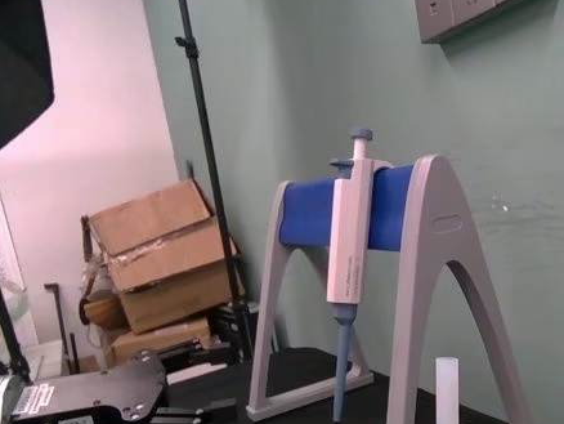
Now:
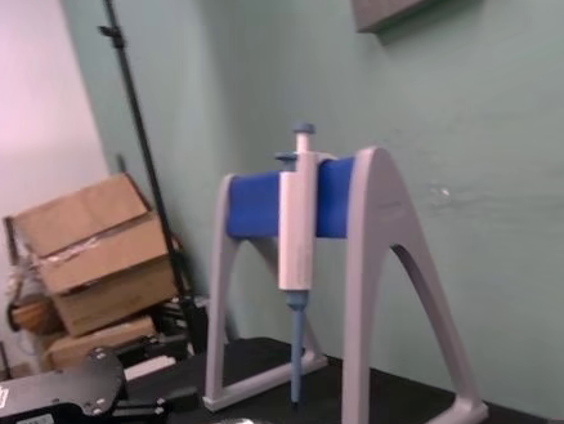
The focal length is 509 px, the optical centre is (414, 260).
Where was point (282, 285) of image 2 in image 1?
[330, 297]
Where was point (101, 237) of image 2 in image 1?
[166, 239]
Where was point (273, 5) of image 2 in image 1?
[340, 17]
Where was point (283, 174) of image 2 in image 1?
[338, 181]
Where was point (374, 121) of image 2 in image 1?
[434, 133]
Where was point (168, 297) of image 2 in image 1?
[224, 300]
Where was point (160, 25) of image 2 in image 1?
[233, 37]
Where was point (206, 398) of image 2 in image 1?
[249, 408]
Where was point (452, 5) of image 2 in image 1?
[522, 15]
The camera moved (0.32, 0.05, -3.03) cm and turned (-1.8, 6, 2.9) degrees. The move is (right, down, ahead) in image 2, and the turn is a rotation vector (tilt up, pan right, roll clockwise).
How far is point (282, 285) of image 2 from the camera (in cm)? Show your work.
Same point in image 1: (330, 297)
Lens distortion: small
Without the rotation = (330, 297) rotated by (1.8, -6, -2.9) degrees = (276, 287)
Parallax in x = 276 - 282 = -6 px, too small to triangulate
Depth by eye ~ 43.8 cm
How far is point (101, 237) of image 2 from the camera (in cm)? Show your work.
Same point in image 1: (166, 239)
Lens distortion: small
Without the rotation = (166, 239) rotated by (1.8, -6, -2.9) degrees = (95, 236)
Parallax in x = 95 - 101 = -6 px, too small to triangulate
Depth by eye ~ 164.9 cm
